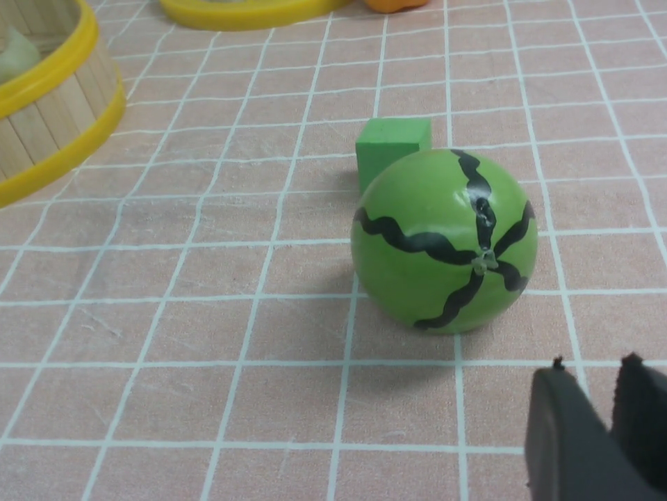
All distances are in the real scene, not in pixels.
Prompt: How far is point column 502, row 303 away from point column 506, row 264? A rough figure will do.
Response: roughly 19 mm

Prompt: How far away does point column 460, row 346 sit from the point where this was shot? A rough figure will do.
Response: roughly 273 mm

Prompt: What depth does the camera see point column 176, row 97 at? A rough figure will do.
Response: roughly 479 mm

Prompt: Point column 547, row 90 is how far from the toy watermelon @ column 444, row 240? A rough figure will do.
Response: roughly 228 mm

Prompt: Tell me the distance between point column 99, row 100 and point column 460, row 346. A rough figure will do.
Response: roughly 309 mm

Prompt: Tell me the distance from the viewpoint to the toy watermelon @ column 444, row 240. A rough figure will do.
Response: roughly 234 mm

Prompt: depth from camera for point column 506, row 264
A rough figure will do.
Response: roughly 240 mm

